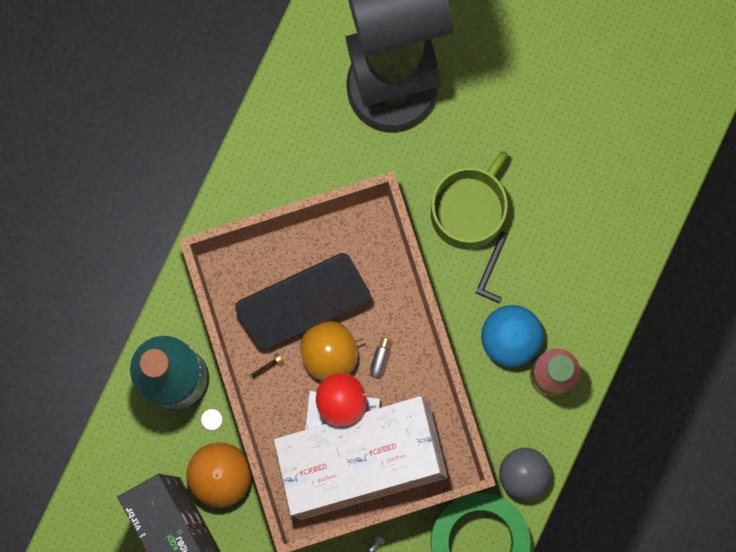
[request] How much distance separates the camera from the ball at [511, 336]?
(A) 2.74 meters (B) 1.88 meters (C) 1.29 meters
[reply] A
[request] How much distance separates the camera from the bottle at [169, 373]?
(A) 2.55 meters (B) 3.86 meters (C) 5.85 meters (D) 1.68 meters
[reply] A
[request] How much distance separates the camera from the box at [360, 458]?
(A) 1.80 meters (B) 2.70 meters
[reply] B
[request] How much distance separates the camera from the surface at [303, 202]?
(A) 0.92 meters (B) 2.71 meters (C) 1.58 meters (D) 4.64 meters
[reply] B
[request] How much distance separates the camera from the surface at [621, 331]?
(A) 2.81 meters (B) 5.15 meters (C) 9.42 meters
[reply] A
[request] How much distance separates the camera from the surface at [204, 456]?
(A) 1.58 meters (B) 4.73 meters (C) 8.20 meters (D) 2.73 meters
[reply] D
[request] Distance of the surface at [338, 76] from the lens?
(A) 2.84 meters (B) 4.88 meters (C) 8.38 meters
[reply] A
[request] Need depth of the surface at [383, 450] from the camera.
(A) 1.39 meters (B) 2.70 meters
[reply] B
